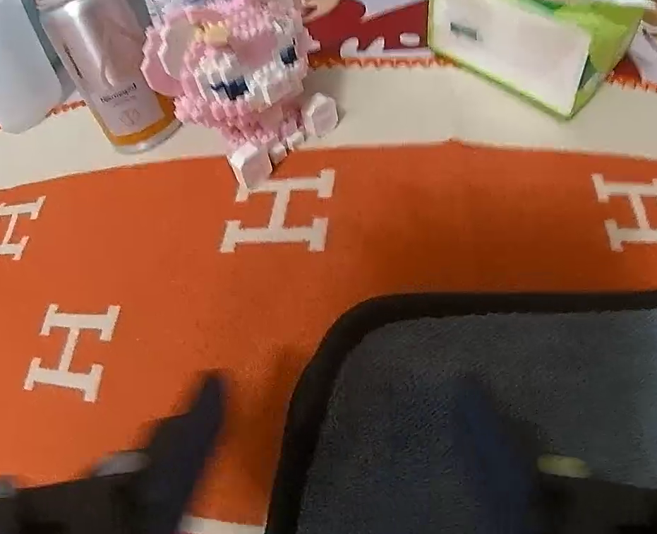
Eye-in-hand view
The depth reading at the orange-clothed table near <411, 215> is 0.182 meters.
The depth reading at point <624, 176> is 0.181 meters.
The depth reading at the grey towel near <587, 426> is 0.122 meters.
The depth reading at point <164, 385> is 0.157 meters.
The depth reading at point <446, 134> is 0.204 meters.
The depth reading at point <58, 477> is 0.140 meters.
